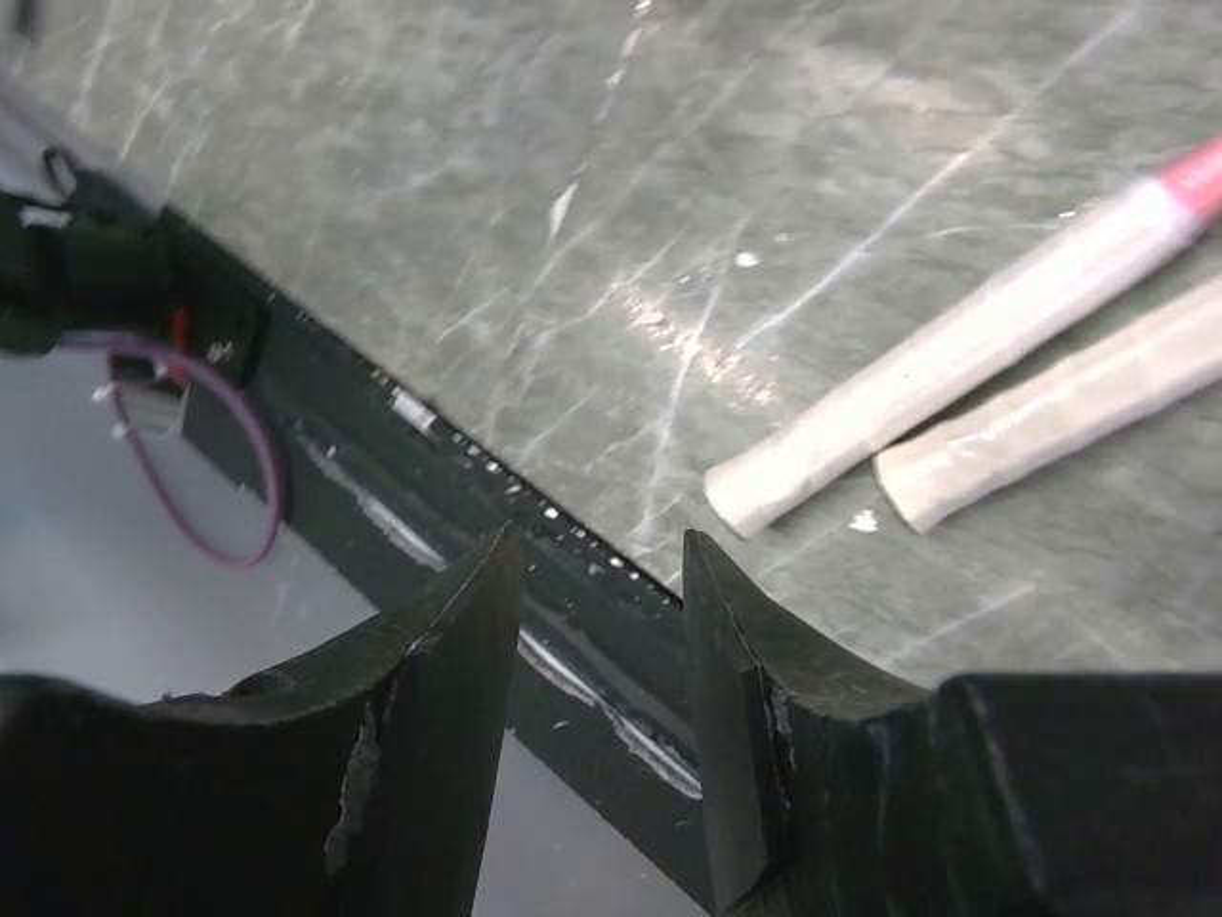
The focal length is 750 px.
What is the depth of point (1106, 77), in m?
0.22
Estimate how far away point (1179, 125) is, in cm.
21.3
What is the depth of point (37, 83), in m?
0.51
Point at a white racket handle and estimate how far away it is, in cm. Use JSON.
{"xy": [1165, 358], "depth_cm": 20.5}
